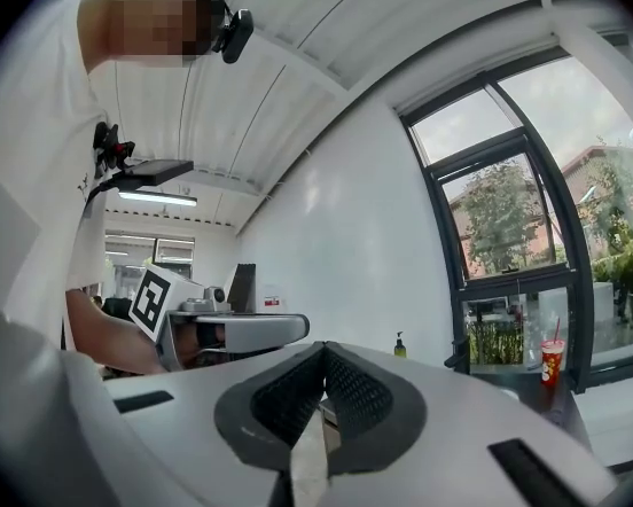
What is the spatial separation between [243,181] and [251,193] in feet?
0.703

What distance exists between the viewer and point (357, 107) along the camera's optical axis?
1.289 m

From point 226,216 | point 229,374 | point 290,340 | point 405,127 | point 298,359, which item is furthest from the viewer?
point 226,216

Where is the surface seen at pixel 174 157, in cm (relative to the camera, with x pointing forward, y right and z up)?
(169.4, -179.0, 121.1)

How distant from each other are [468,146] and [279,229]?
2.105m

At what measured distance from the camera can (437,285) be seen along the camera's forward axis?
2.412 ft

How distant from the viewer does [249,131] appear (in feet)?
5.248

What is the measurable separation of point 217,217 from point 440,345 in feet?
13.123

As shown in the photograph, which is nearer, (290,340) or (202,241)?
(290,340)

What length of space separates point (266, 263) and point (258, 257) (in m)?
0.370

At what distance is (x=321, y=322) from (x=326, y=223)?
85.3 centimetres

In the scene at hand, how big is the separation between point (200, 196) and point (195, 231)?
1106 mm

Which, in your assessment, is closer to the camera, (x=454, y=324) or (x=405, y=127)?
(x=454, y=324)

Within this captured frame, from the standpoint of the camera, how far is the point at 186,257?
3.291 meters

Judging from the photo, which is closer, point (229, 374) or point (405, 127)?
point (229, 374)

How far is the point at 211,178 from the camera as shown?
2.079m

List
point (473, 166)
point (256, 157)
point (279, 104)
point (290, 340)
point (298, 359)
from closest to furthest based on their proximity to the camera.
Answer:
point (298, 359) < point (290, 340) < point (473, 166) < point (279, 104) < point (256, 157)

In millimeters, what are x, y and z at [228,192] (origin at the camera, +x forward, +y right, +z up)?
(2266, -1250, 875)

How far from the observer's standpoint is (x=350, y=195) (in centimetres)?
127.0

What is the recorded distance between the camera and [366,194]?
1.152 meters

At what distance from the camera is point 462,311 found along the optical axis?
2.864ft

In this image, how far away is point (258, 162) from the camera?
206.2 cm

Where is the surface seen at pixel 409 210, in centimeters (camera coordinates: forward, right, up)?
(89.4, 52.8, 24.8)
